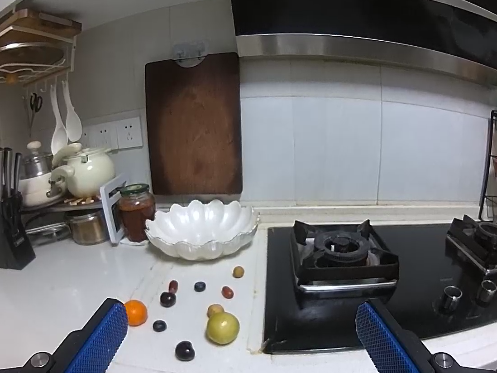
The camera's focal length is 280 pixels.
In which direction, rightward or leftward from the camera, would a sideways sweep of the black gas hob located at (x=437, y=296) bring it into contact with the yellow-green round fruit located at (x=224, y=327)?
Leftward.
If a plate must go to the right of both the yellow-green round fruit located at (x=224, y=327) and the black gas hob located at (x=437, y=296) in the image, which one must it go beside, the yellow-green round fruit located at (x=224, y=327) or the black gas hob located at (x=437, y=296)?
The black gas hob.
